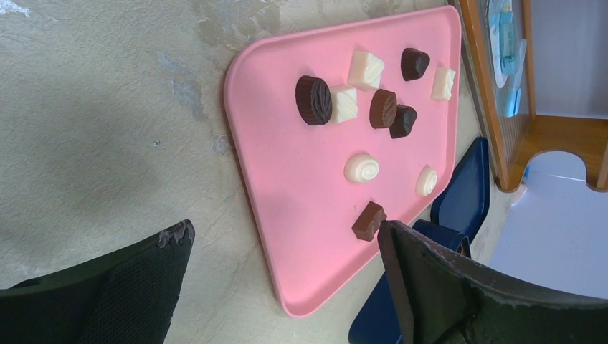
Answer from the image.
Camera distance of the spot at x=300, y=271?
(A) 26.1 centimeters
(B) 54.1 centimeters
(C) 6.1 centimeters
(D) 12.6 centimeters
(A)
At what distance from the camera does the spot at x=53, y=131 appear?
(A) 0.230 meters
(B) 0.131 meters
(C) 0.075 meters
(B)
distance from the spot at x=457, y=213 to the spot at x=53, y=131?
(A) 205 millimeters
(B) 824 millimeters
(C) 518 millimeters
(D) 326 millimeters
(C)
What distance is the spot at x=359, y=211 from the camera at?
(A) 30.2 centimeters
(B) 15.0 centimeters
(A)
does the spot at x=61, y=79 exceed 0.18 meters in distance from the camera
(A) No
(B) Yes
(A)
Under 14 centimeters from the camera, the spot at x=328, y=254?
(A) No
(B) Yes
(A)
